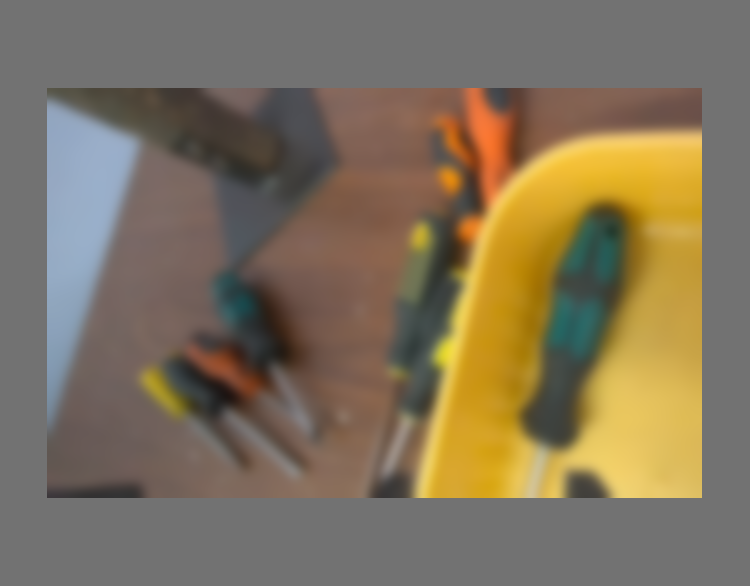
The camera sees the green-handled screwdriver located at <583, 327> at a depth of 17.4 centimetres.
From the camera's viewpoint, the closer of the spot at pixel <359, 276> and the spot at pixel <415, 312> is the spot at pixel <415, 312>.
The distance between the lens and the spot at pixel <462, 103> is 29.2 centimetres.
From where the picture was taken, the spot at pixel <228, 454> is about 37.3 centimetres away.
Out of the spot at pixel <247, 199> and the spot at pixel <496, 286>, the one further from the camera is the spot at pixel <247, 199>.
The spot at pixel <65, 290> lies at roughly 63.9 centimetres from the camera.
